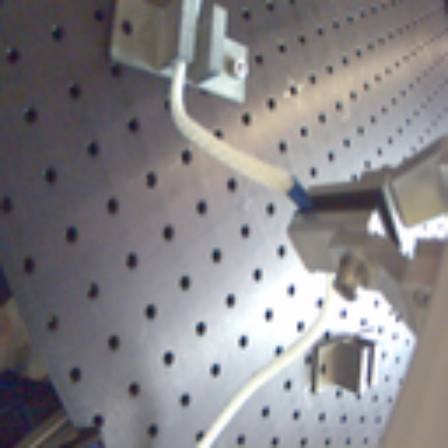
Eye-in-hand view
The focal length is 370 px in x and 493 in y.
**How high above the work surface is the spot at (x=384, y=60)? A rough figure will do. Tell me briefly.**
It's 0 cm up.

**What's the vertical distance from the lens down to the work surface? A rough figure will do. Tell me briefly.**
The camera is at 18 cm.

